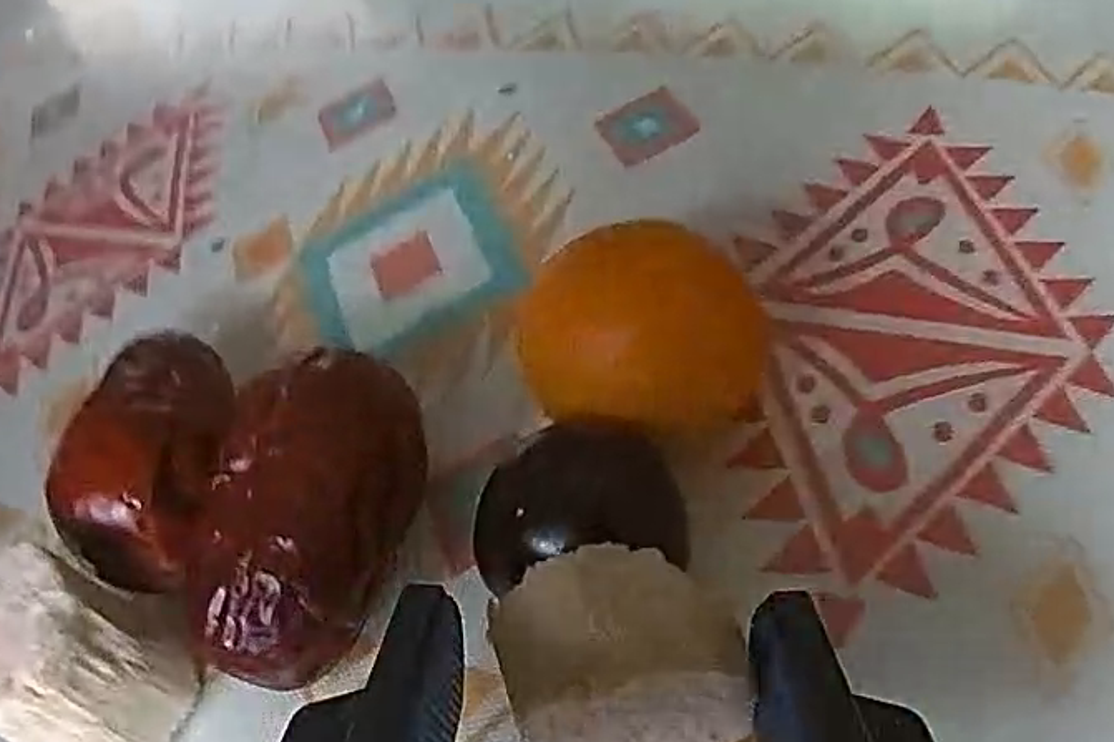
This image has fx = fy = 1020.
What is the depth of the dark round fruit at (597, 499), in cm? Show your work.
Real span ≈ 2.7 cm
Edges: (474, 520), (680, 485)
Apparent span = sqrt((680 - 474)^2 + (520 - 485)^2) = 209 px
Depth = focal length * real span / apparent span = 1020 * 2.7 / 209 = 13.2 cm
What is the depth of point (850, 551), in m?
0.14
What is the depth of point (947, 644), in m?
0.13
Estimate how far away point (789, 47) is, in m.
0.21
